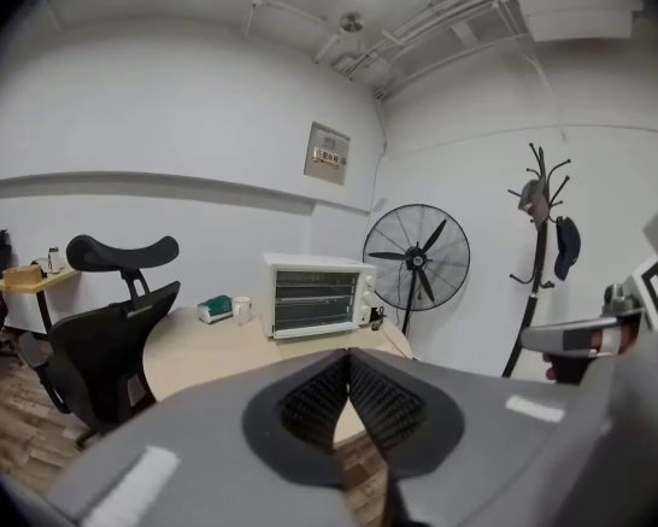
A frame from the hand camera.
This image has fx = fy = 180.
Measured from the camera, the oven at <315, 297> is 668 millimetres away.
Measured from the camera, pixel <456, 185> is 1235 millimetres away.
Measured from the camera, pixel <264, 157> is 1327 millimetres away.
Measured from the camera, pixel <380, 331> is 730 millimetres away.
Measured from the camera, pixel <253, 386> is 65 millimetres away.
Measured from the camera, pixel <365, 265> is 705 millimetres away.
